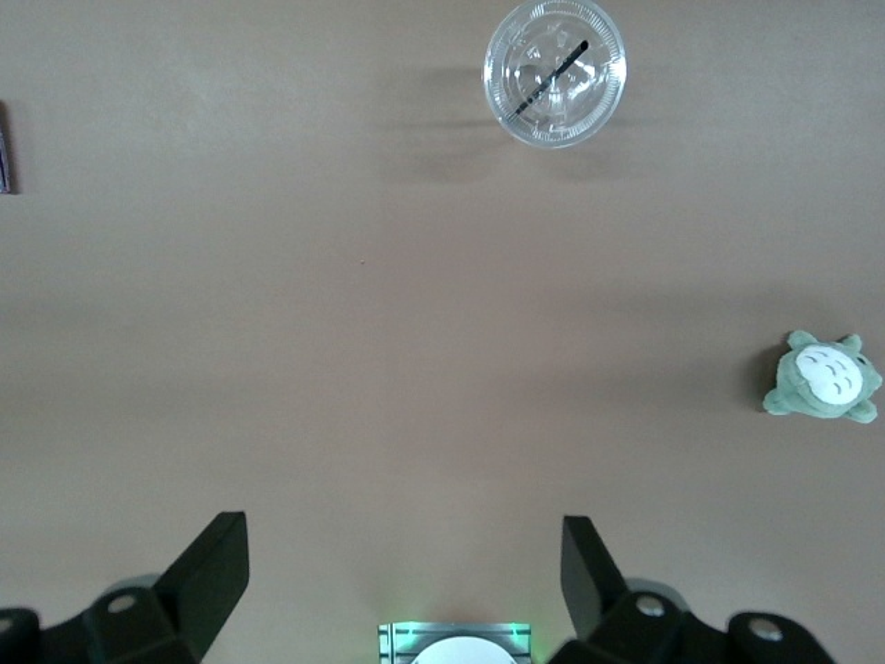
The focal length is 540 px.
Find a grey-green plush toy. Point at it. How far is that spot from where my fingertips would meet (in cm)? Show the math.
Where the fingertips would meet: pixel (410, 529), depth ≈ 16.4 cm
Grey-green plush toy: pixel (824, 376), depth ≈ 52.1 cm
Ahead = object depth − fingertip depth = 52.1 − 16.4 = 35.7 cm
Right of the fingertips ≈ 38.3 cm
Down from the fingertips ≈ -1.8 cm
Distance = √(ahead² + right² + down²) = √(35.7² + 38.3² + (-1.8)²) = 52.4 cm
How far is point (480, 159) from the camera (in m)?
0.517
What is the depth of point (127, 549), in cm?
63.6
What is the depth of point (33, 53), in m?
0.495
